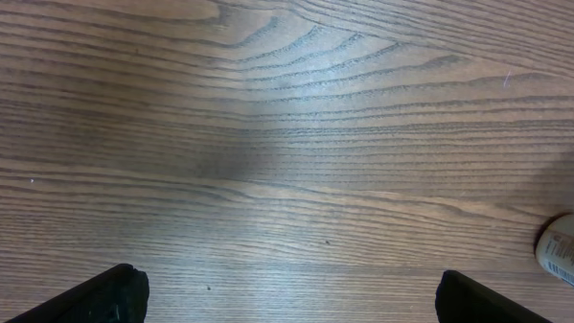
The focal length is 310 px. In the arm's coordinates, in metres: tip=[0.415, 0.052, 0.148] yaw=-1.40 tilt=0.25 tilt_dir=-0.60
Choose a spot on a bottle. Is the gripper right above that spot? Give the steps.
Bottle: at (565, 244)
Spot straight below the gripper: (253, 163)
Gap right in the image ≈ 0.289 m
Gap up in the image ≈ -0.082 m
Image right, in the arm's axes = (cos(yaw), sin(yaw)) = (cos(-1.40), sin(-1.40)) = (0.170, -0.985)
Image up, in the arm's axes = (-sin(yaw), cos(yaw)) = (0.985, 0.170)
Move = gap right * image right + gap up * image up = 0.289 * (0.170, -0.985) + (-0.082) * (0.985, 0.170) = (-0.032, -0.299) m
Goal = tip + move = (0.415, 0.052) + (-0.032, -0.299) = (0.383, -0.247) m
Distance to move = sqrt((-0.032)^2 + (-0.299)^2) = 0.301 m
Lined up (within 0.02 m)? 0.301 >= 0.02, so no
